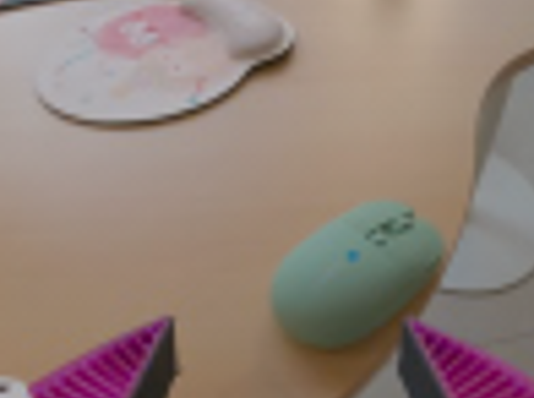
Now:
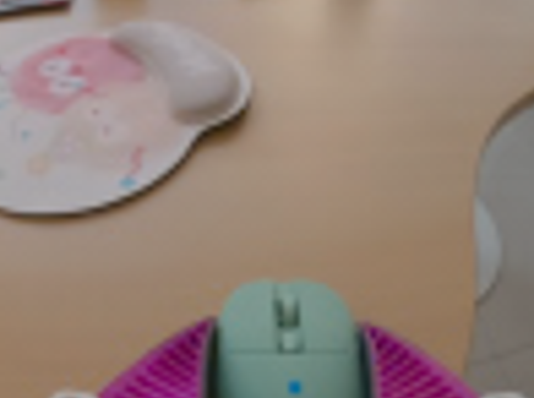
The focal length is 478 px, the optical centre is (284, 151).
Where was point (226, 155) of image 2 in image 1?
[274, 84]
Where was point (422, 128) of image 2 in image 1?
[438, 67]
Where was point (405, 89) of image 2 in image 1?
[427, 40]
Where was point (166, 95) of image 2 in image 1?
[224, 42]
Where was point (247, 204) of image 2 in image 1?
[288, 114]
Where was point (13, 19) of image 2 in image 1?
out of view
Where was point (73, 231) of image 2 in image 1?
[149, 133]
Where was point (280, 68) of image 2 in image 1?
[321, 25]
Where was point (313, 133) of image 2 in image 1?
[345, 69]
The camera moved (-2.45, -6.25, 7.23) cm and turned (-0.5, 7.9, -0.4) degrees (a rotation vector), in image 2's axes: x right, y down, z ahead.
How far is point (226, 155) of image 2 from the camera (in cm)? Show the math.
In image 1: (274, 84)
Lens distortion: small
Corrected for the turn = (274, 84) rotated by (0.5, -7.9, 0.4) degrees = (208, 79)
Disparity in y = 79 - 155 = -76 px
Pixels from centre = 79 - 151 = -72 px
Depth = (focal length * move down - pixels from centre * move ahead) / disparity = (478 * (-6.25) - (-72) * 7.23) / (-76) = (-2987.5 - (-520.56)) / (-76) = -2466.94 / (-76) = 32.5 cm
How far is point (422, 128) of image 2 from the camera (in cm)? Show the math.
In image 1: (438, 67)
Lens distortion: too large to triangulate
Estimated depth ~ 36.6 cm
